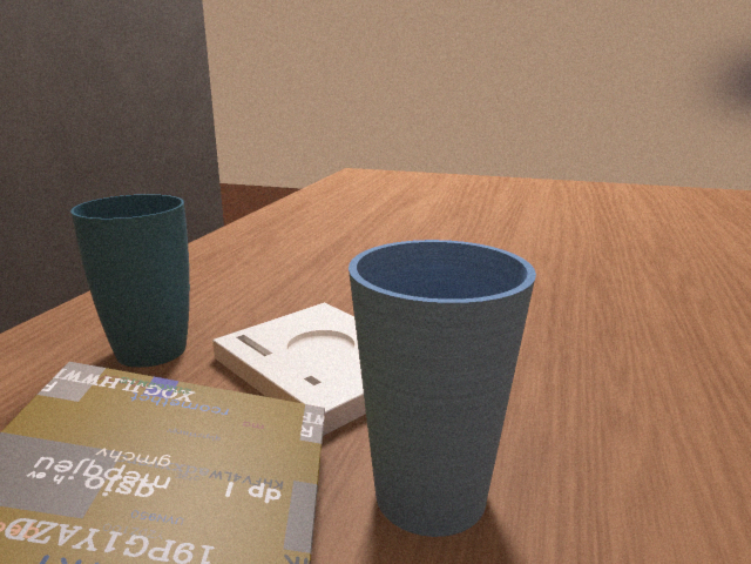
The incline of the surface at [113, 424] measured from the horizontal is 13 deg.
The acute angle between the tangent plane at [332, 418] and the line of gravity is 0 deg.
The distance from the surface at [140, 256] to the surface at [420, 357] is 21 centimeters.
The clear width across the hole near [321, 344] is 4 centimeters.
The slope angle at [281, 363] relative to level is 0 deg.
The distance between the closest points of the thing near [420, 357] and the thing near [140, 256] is 15 centimeters.
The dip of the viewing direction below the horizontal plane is 21 deg.
